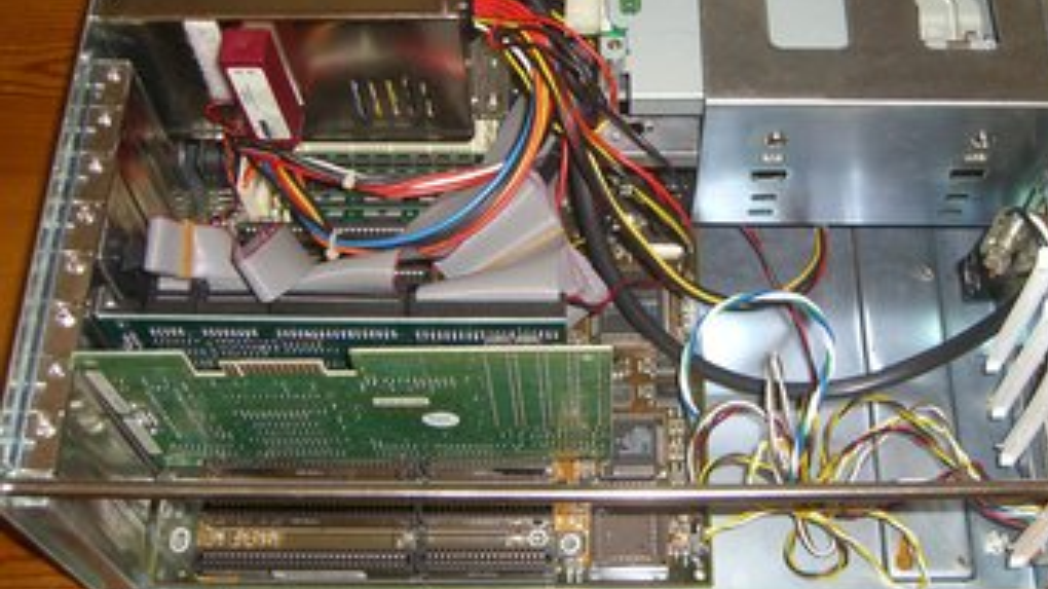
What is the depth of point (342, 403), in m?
0.493
